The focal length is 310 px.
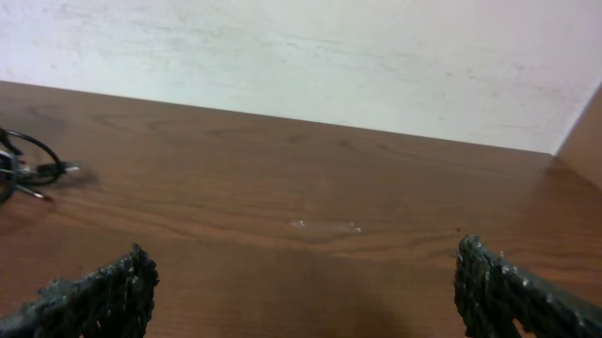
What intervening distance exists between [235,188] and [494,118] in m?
0.535

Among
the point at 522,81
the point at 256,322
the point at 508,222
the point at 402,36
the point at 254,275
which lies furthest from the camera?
the point at 522,81

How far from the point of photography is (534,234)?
397 mm

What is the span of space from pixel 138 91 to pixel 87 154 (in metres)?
0.209

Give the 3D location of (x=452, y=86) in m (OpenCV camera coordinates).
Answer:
(0.294, -0.154, 0.577)

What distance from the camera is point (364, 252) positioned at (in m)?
0.330

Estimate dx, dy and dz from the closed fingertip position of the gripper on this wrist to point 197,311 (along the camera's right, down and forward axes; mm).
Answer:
(-83, 84, 156)

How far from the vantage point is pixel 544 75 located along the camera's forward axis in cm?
56.5

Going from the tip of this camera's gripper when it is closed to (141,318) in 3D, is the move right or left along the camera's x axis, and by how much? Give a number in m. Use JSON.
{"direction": "left", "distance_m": 0.043}

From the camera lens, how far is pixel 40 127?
469 millimetres

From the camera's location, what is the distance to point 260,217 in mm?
356

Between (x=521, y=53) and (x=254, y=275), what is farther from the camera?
(x=521, y=53)

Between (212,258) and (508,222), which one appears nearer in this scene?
(212,258)

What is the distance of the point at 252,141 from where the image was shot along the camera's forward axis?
20.19 inches

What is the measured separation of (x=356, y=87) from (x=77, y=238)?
48.6 cm

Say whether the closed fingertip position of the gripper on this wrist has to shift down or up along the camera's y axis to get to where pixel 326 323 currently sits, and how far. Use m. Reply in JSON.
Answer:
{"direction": "down", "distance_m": 0.096}

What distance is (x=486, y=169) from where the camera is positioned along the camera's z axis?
53.6cm

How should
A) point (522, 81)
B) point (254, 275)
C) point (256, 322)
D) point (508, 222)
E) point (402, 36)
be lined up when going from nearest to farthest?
point (256, 322)
point (254, 275)
point (508, 222)
point (402, 36)
point (522, 81)

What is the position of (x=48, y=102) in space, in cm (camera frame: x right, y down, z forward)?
(-44.9, -11.7, 54.3)

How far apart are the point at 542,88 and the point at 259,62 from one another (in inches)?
21.25

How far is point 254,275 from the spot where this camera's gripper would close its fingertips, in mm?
207

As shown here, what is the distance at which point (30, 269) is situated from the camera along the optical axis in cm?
26.4

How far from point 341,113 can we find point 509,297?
1.818 feet

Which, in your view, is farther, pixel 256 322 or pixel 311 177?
pixel 311 177

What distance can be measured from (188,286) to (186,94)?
1.383 feet

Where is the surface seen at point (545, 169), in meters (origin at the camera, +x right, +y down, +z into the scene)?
(0.466, 0.003, 0.570)

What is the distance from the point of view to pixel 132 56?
0.553 meters
